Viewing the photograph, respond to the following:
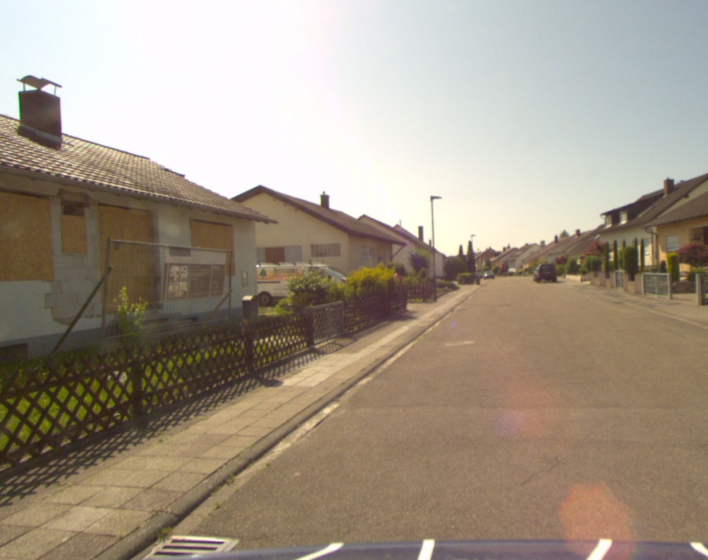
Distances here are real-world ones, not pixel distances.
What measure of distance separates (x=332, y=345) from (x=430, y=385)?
4.81 meters

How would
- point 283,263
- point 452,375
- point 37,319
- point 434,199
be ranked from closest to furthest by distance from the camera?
1. point 452,375
2. point 37,319
3. point 434,199
4. point 283,263

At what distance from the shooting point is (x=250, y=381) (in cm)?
834

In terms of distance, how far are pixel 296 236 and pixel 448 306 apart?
37.2ft

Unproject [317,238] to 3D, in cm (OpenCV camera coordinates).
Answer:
(-178, -238, 3021)

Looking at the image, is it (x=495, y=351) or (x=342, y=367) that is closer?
(x=342, y=367)

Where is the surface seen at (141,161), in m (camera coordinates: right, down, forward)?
(-7.50, -4.32, 20.49)

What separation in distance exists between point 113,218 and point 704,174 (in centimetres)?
4732

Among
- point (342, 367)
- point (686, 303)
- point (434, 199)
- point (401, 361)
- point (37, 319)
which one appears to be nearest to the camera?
point (342, 367)

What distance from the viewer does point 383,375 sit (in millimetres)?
8820

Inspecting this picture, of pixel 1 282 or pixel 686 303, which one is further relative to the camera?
pixel 686 303

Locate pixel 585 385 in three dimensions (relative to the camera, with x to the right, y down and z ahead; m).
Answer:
(3.29, 1.48, 6.93)

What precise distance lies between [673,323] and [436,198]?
13684 mm

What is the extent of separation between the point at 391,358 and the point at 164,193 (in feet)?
27.6

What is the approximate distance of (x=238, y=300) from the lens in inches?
701

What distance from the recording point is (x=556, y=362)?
879cm

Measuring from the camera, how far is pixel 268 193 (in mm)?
30431

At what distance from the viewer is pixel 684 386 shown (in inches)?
258

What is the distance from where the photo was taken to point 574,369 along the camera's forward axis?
7998mm

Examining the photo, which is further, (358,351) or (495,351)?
(358,351)

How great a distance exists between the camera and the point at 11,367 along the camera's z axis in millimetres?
10331

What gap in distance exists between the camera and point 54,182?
10.2 meters

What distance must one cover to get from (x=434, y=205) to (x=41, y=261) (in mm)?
17632
